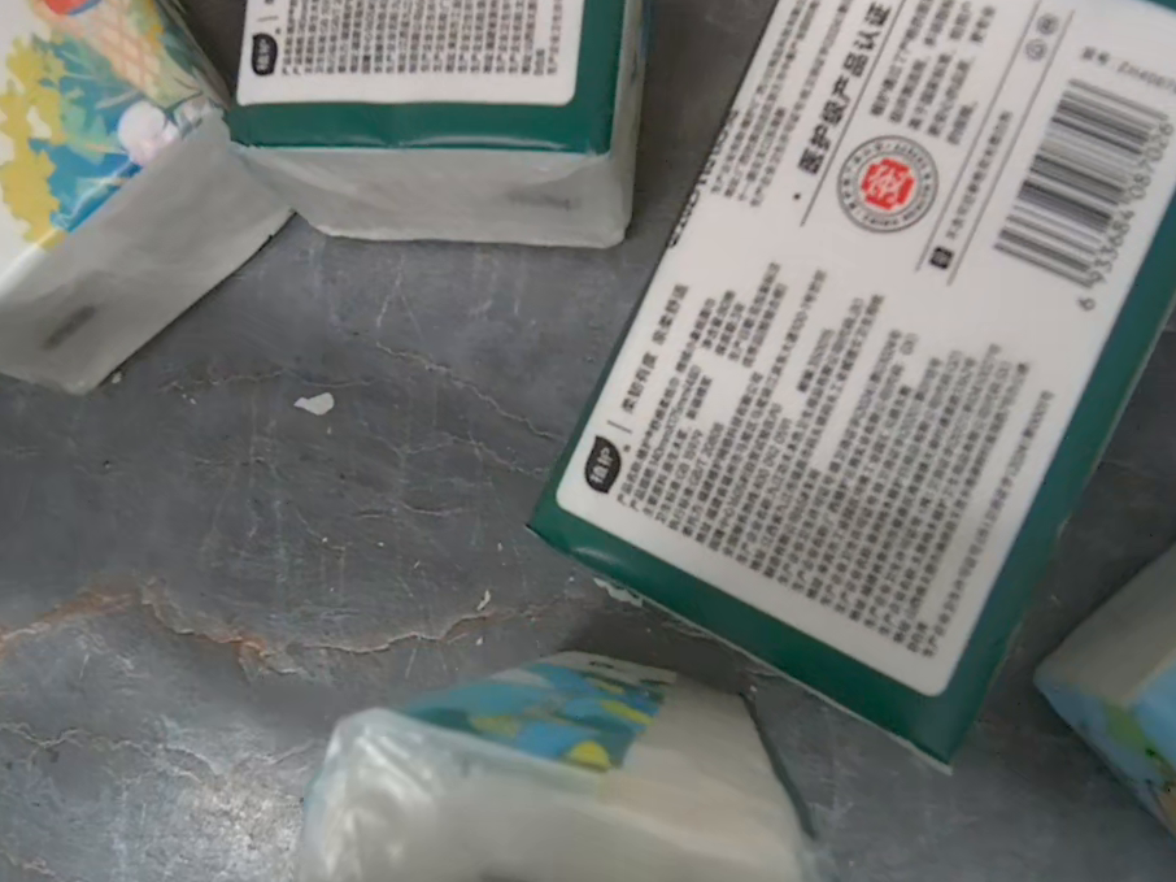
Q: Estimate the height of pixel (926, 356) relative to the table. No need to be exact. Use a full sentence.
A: Relative to the table, the height of pixel (926, 356) is 6 centimetres.
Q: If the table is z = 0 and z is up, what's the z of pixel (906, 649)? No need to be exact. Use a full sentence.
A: Relative to the table, the height of pixel (906, 649) is 6 centimetres.
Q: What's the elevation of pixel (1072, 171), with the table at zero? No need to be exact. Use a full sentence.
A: Pixel (1072, 171) is 6 centimetres above the table.
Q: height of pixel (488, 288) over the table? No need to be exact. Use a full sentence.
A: Measured up from the table, pixel (488, 288) is at 0 centimetres.
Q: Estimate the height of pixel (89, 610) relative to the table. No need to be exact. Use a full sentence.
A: Relative to the table, the height of pixel (89, 610) is 0 centimetres.
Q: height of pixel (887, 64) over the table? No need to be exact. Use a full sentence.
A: Relative to the table, the height of pixel (887, 64) is 6 centimetres.
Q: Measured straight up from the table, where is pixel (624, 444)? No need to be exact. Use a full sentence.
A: Pixel (624, 444) is 6 centimetres above the table.
